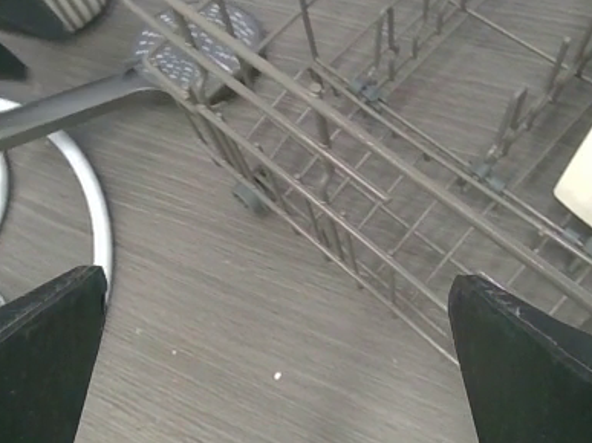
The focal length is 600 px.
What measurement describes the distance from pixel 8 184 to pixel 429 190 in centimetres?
45.0

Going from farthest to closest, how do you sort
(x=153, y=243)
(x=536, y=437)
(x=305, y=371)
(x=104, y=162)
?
(x=104, y=162), (x=153, y=243), (x=305, y=371), (x=536, y=437)

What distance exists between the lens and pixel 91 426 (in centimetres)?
42.7

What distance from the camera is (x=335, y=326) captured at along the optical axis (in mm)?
424

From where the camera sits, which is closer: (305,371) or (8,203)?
(305,371)

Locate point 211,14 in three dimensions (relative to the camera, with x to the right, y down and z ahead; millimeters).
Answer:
(-80, -196, 564)

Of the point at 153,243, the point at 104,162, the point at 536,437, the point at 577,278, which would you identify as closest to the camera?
the point at 536,437

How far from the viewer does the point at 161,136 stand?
517mm

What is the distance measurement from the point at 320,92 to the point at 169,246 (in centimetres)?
17.9

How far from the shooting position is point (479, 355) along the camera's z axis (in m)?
0.128

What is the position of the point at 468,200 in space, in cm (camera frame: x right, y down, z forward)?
(12.6, -1.5, 44.0)

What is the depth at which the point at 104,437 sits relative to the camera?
1.384ft

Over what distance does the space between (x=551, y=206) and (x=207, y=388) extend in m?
0.274

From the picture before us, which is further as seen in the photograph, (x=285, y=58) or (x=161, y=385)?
(x=285, y=58)

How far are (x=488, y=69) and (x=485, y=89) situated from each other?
0.020 metres

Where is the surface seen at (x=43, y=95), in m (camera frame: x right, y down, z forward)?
(-0.241, -0.120, 0.563)

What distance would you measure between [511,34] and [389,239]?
20.5cm

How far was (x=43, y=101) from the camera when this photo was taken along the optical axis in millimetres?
476

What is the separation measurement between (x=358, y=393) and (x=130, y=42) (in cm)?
38.8

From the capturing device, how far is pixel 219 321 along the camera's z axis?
44.1cm

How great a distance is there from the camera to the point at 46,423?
11.4cm

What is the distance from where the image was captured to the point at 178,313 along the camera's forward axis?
0.449 metres

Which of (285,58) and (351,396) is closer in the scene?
(351,396)
